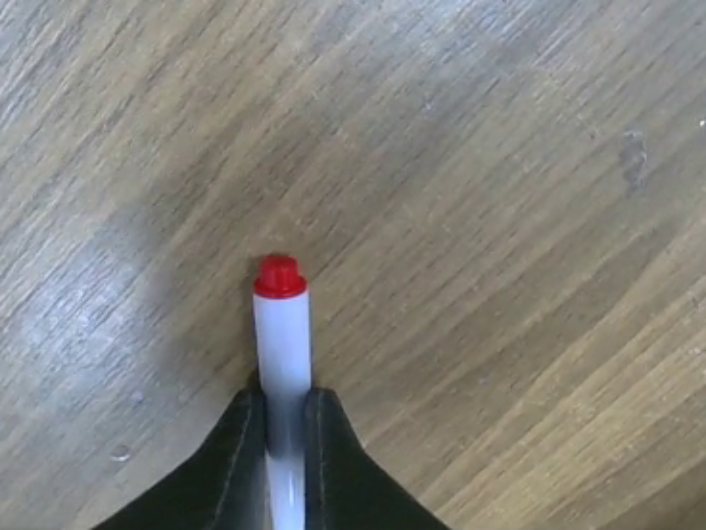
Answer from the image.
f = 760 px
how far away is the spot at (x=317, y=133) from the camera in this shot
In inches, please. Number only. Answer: 5.2
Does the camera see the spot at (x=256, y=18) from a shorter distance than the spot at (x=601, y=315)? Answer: yes
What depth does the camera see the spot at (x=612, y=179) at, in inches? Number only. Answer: 5.6
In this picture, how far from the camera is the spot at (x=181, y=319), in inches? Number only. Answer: 5.6
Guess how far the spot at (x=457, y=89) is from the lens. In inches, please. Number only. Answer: 5.2
